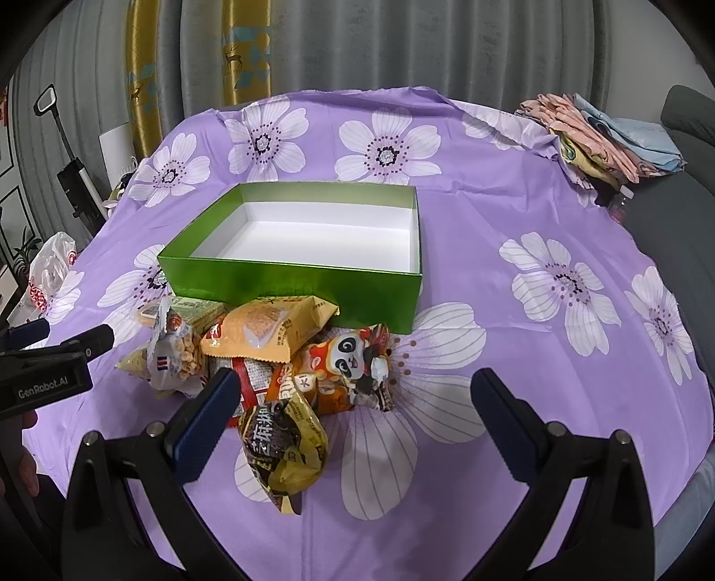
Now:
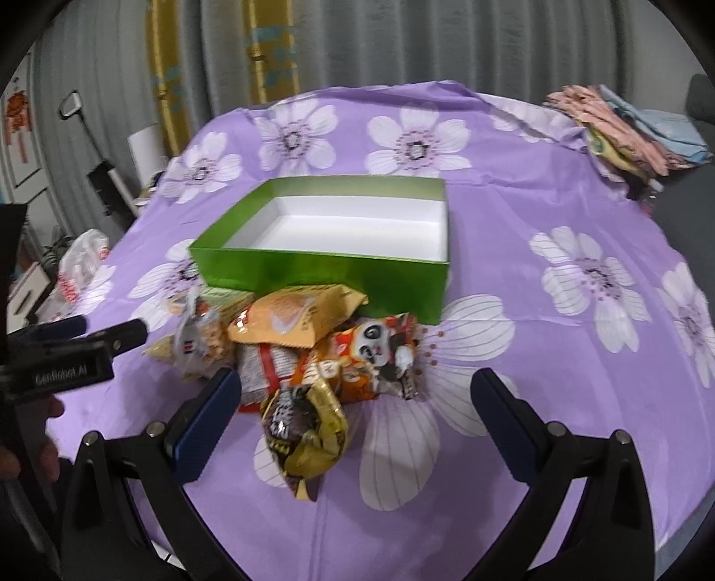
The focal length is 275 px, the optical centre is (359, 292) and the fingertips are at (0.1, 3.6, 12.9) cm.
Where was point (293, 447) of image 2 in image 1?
[275, 463]
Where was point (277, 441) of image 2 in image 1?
[259, 458]
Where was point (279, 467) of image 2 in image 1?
[262, 482]
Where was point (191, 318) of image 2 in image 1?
[163, 333]
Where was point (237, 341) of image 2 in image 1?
[210, 354]
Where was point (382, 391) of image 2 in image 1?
[359, 403]
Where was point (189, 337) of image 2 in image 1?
[162, 352]
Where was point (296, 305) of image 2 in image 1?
[270, 318]
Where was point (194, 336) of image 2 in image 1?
[167, 352]
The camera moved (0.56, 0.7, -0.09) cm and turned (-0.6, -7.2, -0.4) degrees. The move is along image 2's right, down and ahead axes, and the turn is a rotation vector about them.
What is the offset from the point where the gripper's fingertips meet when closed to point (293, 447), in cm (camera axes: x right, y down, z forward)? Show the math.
Match in image 1: (275, 463)
Lens distortion: too large to triangulate
Depth ~ 13.1 cm
Right of the camera ~ -3.7 cm
Down from the camera ~ 8.6 cm
From the fingertips = (right, down, depth) - fingertips = (-3.7, 8.6, 13.1) - (0.1, 3.6, 12.9) = (-3.8, 5.0, 0.2) cm
Between the fingers? no
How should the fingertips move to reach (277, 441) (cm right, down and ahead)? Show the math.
Match in image 1: (259, 458)
Lens distortion: too large to triangulate
Depth ~ 13.2 cm
Right of the camera ~ -4.6 cm
Down from the camera ~ 8.3 cm
From the fingertips = (right, down, depth) - fingertips = (-4.6, 8.3, 13.2) - (0.1, 3.6, 12.9) = (-4.7, 4.7, 0.3) cm
Between the fingers? no
